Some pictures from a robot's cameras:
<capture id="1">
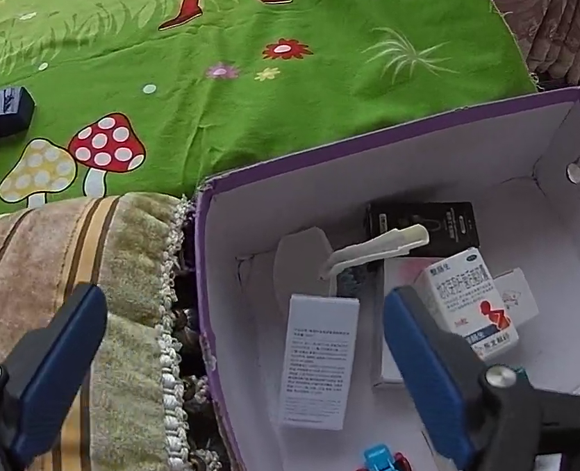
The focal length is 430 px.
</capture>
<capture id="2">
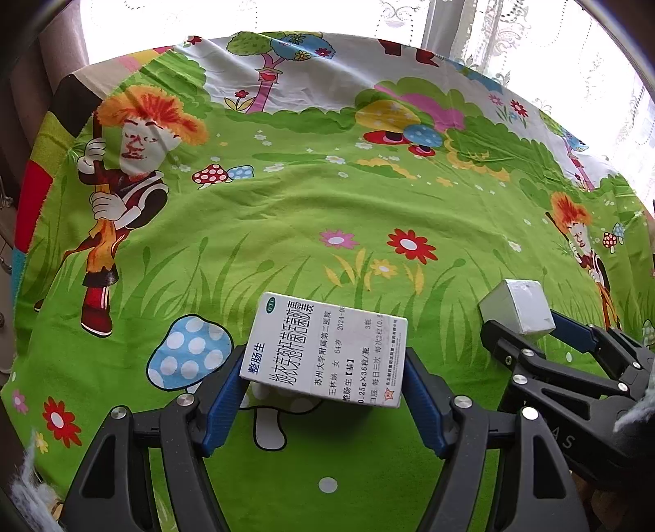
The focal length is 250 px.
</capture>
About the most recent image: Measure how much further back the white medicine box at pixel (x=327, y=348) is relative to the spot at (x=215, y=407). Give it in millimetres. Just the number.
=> 28
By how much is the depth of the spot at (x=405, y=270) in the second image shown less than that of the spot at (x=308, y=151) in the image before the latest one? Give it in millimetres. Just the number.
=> 67
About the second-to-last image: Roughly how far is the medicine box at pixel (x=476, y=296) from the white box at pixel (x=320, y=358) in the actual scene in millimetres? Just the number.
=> 100
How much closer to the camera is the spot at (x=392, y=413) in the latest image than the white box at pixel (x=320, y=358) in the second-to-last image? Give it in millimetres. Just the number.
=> 128
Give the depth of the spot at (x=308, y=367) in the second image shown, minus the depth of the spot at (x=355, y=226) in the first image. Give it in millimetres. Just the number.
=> -233
